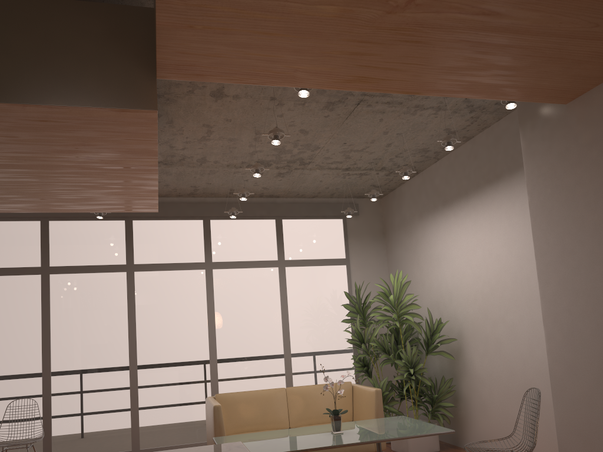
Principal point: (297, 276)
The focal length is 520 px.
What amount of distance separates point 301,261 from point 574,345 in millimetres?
4431

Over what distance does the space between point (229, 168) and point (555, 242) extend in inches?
146

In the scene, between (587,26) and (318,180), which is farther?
(318,180)

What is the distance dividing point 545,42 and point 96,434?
6210 millimetres

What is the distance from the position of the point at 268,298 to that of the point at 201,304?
93 cm

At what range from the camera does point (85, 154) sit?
3.24 metres

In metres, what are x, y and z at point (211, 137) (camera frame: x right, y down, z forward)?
(-0.84, -1.36, 5.09)

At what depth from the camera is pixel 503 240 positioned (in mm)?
5160

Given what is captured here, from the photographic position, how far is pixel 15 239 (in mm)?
6501

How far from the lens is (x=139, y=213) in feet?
22.6

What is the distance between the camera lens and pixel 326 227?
7.59m

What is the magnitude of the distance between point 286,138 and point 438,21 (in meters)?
2.97

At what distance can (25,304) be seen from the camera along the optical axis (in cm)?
643

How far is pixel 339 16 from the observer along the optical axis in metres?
2.29

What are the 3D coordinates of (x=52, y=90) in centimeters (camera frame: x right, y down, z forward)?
(-122, -92, 258)

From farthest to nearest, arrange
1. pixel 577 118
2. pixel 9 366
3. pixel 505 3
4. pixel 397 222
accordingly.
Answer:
1. pixel 397 222
2. pixel 9 366
3. pixel 577 118
4. pixel 505 3

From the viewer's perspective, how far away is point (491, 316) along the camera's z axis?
5.39 meters

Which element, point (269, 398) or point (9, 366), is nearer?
point (269, 398)

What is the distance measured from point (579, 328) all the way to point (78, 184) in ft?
11.8

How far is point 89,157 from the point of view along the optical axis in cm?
329

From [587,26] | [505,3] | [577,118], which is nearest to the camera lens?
[505,3]

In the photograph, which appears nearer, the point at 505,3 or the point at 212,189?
the point at 505,3

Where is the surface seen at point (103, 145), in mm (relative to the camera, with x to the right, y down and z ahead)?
(-1162, -785, 3117)
